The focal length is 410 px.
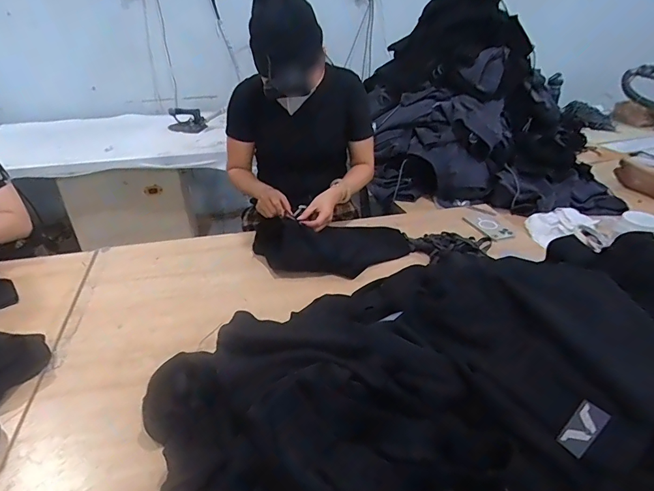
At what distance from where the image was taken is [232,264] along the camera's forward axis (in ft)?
3.495

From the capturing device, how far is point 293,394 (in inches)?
18.35

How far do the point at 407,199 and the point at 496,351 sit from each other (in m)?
1.041

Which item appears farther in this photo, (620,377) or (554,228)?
(554,228)

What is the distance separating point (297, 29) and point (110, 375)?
81.6 cm

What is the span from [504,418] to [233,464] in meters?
0.327

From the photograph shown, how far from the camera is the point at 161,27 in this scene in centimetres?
210.1

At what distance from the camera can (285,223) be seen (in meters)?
1.039

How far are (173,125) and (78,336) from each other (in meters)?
1.418

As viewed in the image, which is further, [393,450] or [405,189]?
[405,189]

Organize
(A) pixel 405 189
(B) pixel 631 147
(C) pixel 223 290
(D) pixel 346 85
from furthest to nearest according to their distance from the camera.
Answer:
(B) pixel 631 147 > (A) pixel 405 189 > (D) pixel 346 85 > (C) pixel 223 290

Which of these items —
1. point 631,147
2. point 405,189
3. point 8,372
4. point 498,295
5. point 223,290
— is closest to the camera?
point 498,295

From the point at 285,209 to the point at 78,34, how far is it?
182.3 centimetres

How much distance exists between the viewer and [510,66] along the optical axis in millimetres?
1302

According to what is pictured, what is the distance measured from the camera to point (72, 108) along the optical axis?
7.500ft

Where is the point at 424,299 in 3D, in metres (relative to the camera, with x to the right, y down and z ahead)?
(0.128, 0.071, 0.541)

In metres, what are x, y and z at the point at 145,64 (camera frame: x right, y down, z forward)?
(-0.965, -0.960, 2.189)

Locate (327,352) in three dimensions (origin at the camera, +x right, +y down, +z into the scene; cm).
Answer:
(0.0, 13.1, 50.1)

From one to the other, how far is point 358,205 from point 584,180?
31.73 inches

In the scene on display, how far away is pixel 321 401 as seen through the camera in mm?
469

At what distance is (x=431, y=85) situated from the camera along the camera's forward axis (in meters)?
1.463

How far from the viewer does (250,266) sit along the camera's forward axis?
1054 millimetres

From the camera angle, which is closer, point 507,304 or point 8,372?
point 507,304
